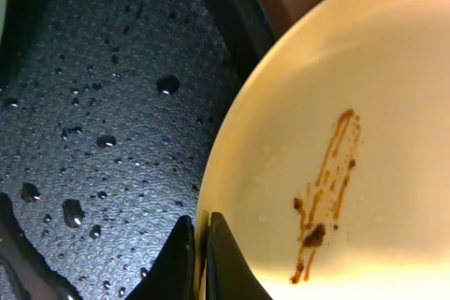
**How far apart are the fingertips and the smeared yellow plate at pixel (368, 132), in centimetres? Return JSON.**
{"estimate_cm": 8}

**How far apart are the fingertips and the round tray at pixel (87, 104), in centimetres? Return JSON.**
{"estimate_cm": 8}

